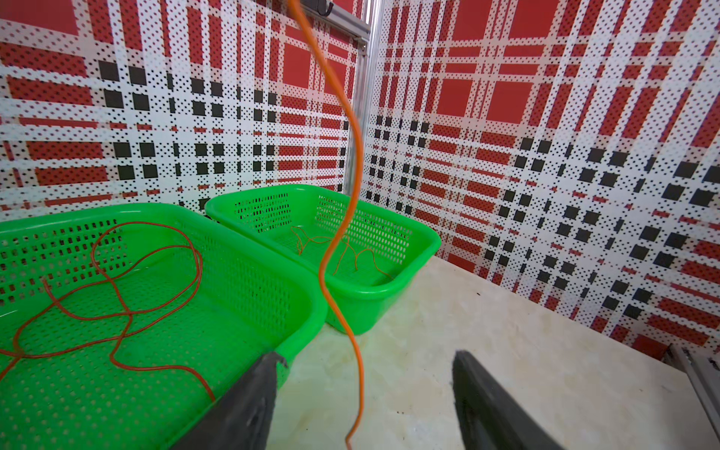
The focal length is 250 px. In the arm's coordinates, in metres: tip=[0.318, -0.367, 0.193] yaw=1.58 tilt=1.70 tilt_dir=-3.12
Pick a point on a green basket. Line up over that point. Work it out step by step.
Green basket: pixel (73, 402)
Spot straight below the gripper: below the picture
Error right in the picture ≈ -0.239 m
Error up in the picture ≈ 0.095 m
Picture right, in the arm's axes = (cos(yaw), sin(yaw)) = (cos(1.58), sin(1.58)) = (-0.009, 1.000)
Picture up, in the arm's axes = (-sin(yaw), cos(yaw)) = (-1.000, -0.009)
Move = error right × picture right + error up × picture up = -0.239 × (-0.009, 1.000) + 0.095 × (-1.000, -0.009) = (-0.093, -0.240) m
New position = tip + move = (0.318, -0.367) + (-0.093, -0.240) = (0.225, -0.607) m
Distance to move = √((-0.093)² + (-0.240)²) = 0.257 m
Already lined up (within 0.02 m)? 0.257 ≥ 0.02, so no
